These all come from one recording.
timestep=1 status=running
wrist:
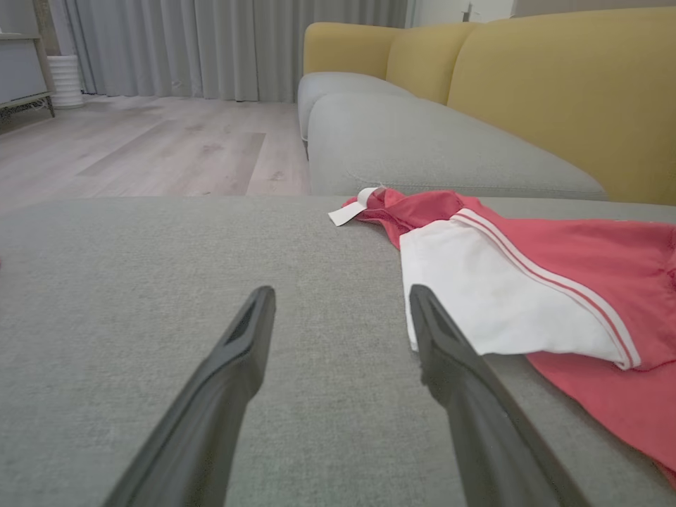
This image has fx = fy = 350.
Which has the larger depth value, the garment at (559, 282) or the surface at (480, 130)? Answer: The surface at (480, 130).
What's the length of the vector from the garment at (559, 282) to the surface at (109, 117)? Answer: About 300.2cm.
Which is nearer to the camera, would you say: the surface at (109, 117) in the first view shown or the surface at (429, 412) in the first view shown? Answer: The surface at (429, 412) in the first view shown.
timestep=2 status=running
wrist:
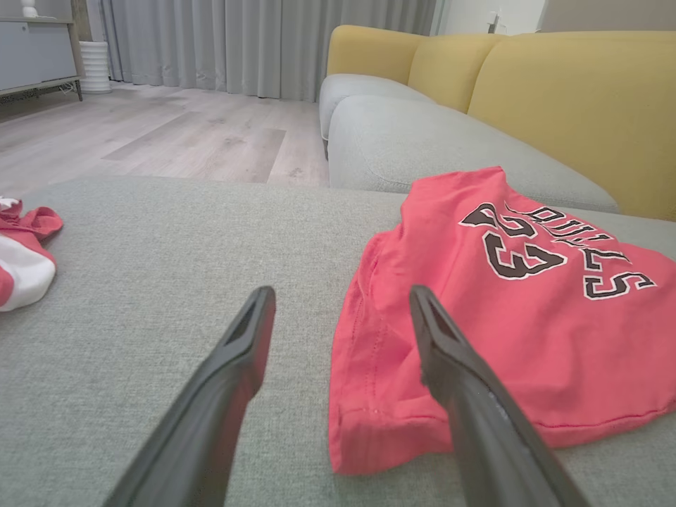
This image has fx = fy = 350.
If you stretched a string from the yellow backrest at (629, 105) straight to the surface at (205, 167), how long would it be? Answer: About 145.5cm.
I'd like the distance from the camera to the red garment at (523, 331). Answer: About 21.7cm.
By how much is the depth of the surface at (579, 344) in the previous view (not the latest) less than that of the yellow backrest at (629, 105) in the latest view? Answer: 56.2cm.
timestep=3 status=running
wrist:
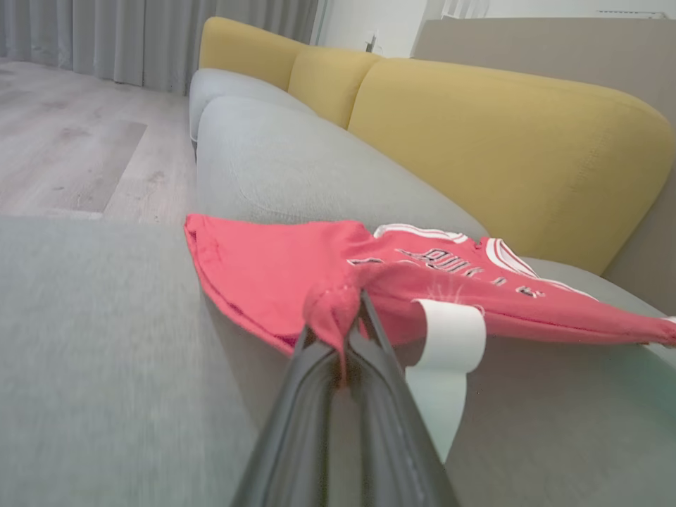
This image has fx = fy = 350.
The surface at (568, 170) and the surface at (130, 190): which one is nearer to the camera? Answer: The surface at (568, 170).
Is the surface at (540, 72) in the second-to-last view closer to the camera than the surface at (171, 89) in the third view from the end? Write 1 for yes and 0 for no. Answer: 1
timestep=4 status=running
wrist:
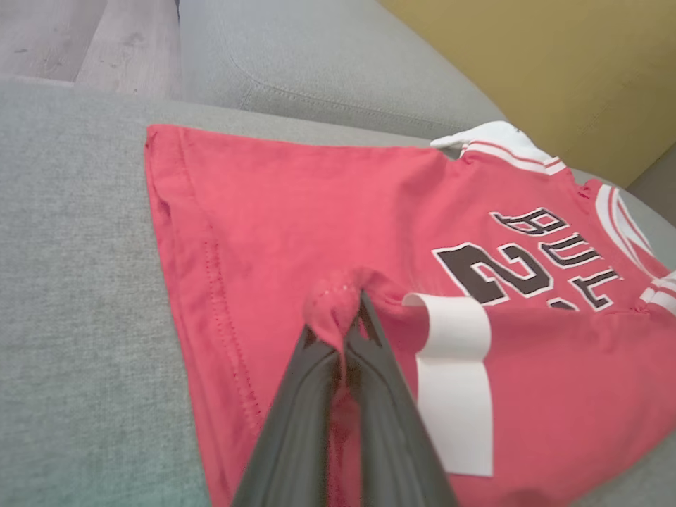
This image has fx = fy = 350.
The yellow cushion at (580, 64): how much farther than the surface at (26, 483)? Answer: About 52.2cm.
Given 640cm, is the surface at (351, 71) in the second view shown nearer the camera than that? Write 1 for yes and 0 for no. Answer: 1
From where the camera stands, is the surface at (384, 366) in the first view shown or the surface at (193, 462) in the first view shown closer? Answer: The surface at (193, 462) in the first view shown.
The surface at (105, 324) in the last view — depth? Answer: About 11.7cm.
